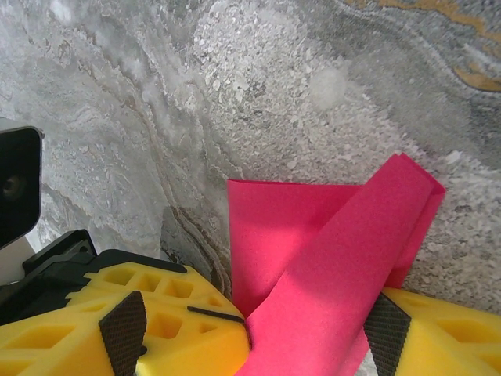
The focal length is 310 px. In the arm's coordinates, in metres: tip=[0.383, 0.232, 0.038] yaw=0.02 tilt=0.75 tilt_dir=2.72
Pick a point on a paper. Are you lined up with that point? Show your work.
Paper: at (317, 250)
Going straight down, the gripper lands at: (270, 294)
Offset right in the image ≈ 0.016 m
Offset up in the image ≈ 0.019 m
Image right, in the arm's axes = (cos(yaw), sin(yaw)) = (cos(0.02), sin(0.02)) = (1.000, 0.020)
Image up, in the arm's axes = (-sin(yaw), cos(yaw)) = (-0.020, 1.000)
Move = offset right * image right + offset up * image up = 0.016 * (1.000, 0.020) + 0.019 * (-0.020, 1.000) = (0.016, 0.019) m
New position = tip + move = (0.383, 0.232) + (0.016, 0.019) = (0.399, 0.251) m
Length of the move = sqrt(0.016^2 + 0.019^2) = 0.025 m
Lined up (within 0.02 m)? 0.025 >= 0.02, so no
